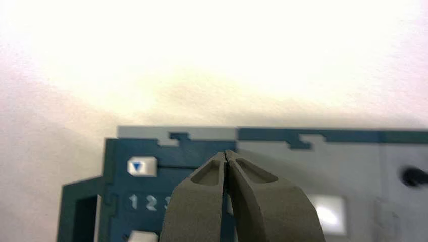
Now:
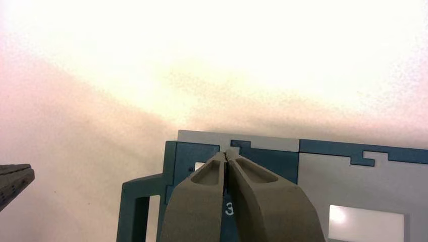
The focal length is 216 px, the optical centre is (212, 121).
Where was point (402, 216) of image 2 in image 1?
[340, 198]
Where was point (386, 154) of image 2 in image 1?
[321, 135]
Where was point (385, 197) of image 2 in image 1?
[323, 180]
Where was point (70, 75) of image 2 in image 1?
[28, 83]
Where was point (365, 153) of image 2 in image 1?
[301, 136]
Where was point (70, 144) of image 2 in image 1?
[28, 153]
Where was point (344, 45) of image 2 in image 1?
[295, 37]
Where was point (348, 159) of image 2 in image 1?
[285, 143]
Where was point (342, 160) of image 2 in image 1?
[280, 145]
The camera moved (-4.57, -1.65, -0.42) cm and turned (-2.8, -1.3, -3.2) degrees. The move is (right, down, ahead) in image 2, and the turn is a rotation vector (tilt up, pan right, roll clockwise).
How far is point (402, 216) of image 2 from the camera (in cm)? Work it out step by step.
Match in image 1: (340, 198)
Lens distortion: small
With the camera's turn undone = (340, 198) rotated by (2.8, 1.3, 3.2) degrees = (340, 194)
Shift in x = 340 − 402 = -62 px
Pixels from centre = 340 − 212 = 128 px
Depth = (focal length × move right − pixels from centre × move ahead) ÷ shift = (216 × (-4.57) − 128 × (-0.42)) ÷ (-62) = (-987.12 − (-53.76)) ÷ (-62) = -933.36 ÷ (-62) = 15.1 cm
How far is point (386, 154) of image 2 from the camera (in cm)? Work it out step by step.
Match in image 1: (321, 135)
Lens distortion: small
With the camera's turn undone = (321, 135) rotated by (2.8, 1.3, 3.2) degrees = (326, 131)
Shift in x = 326 − 386 = -60 px
Pixels from centre = 326 − 212 = 114 px
Depth = (focal length × move right − pixels from centre × move ahead) ÷ shift = (216 × (-4.57) − 114 × (-0.42)) ÷ (-60) = (-987.12 − (-47.88)) ÷ (-60) = -939.24 ÷ (-60) = 15.7 cm
